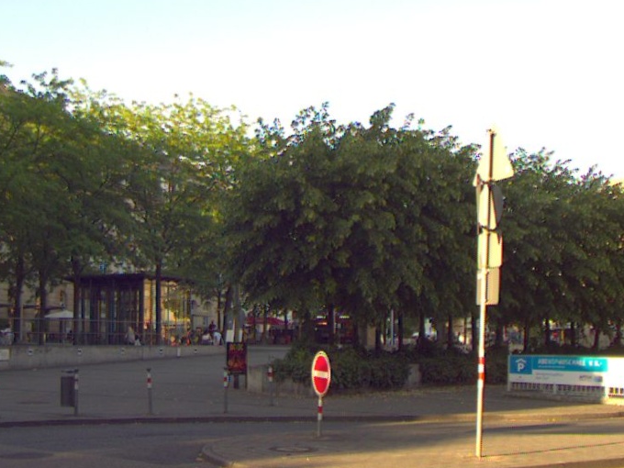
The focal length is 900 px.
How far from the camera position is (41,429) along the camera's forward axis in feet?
48.2

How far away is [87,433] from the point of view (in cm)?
1413

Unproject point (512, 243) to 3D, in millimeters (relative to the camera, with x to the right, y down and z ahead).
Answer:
(6279, 382, 30759)

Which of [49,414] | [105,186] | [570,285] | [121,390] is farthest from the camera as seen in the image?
[105,186]

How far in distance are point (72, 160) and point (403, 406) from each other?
21548mm

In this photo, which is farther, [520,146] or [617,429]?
[520,146]

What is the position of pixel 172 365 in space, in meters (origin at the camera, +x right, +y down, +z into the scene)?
(-5.01, 4.55, 32.13)

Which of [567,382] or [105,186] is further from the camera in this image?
[105,186]

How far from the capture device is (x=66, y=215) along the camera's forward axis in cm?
3614

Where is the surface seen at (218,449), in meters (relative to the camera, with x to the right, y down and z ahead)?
(-1.23, 2.71, 11.68)

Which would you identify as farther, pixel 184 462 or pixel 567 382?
pixel 567 382

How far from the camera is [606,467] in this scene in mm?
11992

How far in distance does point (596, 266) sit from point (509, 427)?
17.9 meters

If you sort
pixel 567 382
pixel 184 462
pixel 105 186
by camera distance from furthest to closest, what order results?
pixel 105 186, pixel 567 382, pixel 184 462

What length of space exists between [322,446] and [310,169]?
11788 millimetres

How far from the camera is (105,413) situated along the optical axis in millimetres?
17298

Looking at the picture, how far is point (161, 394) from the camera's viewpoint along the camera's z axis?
2158 cm

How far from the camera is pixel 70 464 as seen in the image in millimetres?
10865

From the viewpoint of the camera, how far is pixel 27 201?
111ft

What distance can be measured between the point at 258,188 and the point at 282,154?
1.60 meters

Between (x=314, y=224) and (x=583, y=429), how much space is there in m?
8.73

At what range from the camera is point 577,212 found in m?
32.4

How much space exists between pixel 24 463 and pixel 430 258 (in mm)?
18777
